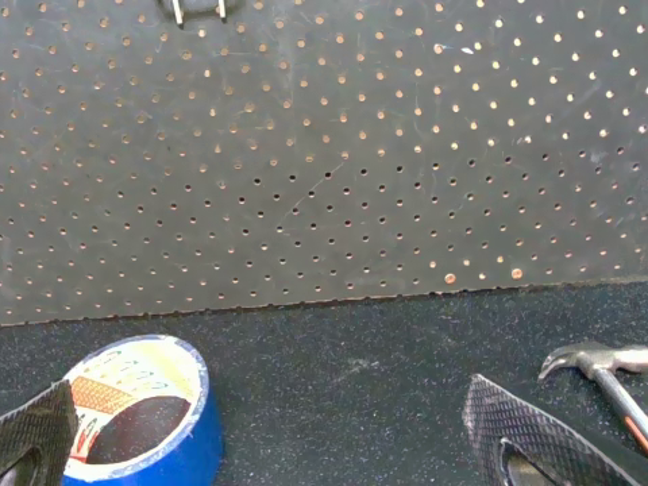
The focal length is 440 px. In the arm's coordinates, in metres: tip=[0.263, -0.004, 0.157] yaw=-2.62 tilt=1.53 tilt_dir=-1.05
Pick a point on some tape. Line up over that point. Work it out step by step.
Tape: at (135, 407)
Going straight down, the gripper lands: below the image
Offset right in the image ≈ -0.104 m
Offset up in the image ≈ 0.121 m
Image right, in the arm's axes = (cos(yaw), sin(yaw)) = (cos(-2.62), sin(-2.62)) = (-0.867, -0.498)
Image up, in the arm's axes = (-sin(yaw), cos(yaw)) = (0.498, -0.867)
Move = offset right × image right + offset up × image up = -0.104 × (-0.867, -0.498) + 0.121 × (0.498, -0.867) = (0.150, -0.053) m
Target = tip + move = (0.263, -0.004) + (0.150, -0.053) = (0.413, -0.057) m
Length of the move = √(0.150² + (-0.053)²) = 0.159 m
Lined up before the move (within 0.02 m)? 0.159 ≥ 0.02, so no
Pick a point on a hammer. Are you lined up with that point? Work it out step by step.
Hammer: at (604, 371)
Going straight down, the gripper lands: below the image
Offset right in the image ≈ 0.179 m
Offset up in the image ≈ 0.115 m
Image right, in the arm's axes = (cos(yaw), sin(yaw)) = (cos(-2.62), sin(-2.62)) = (-0.867, -0.498)
Image up, in the arm's axes = (-sin(yaw), cos(yaw)) = (0.498, -0.867)
Move = offset right × image right + offset up × image up = 0.179 × (-0.867, -0.498) + 0.115 × (0.498, -0.867) = (-0.098, -0.189) m
Target = tip + move = (0.263, -0.004) + (-0.098, -0.189) = (0.165, -0.193) m
Length of the move = √((-0.098)² + (-0.189)²) = 0.213 m
Lined up (within 0.02 m)? 0.213 ≥ 0.02, so no
